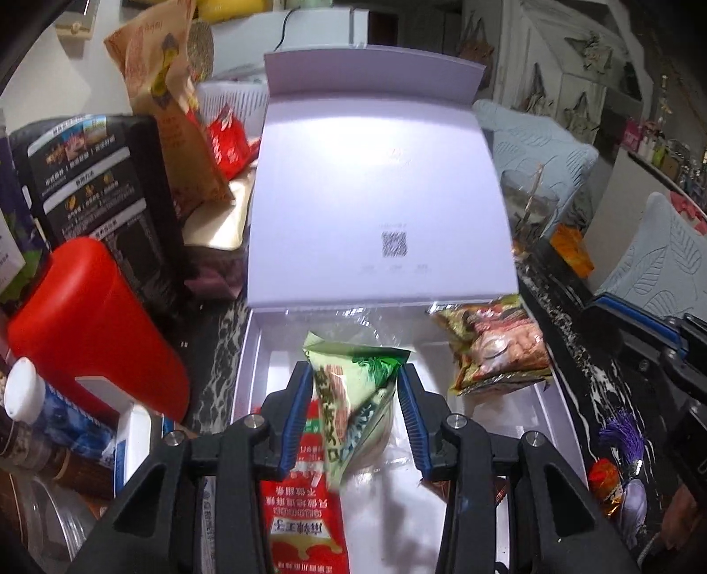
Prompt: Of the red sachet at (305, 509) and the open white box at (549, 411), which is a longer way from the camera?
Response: open white box

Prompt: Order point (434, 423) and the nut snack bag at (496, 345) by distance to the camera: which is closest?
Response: point (434, 423)

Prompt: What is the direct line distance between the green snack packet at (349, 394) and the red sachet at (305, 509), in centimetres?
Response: 10.1

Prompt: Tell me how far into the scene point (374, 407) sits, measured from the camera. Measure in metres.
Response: 0.101

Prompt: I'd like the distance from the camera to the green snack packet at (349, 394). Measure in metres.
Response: 0.100

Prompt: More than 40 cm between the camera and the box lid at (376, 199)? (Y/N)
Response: N

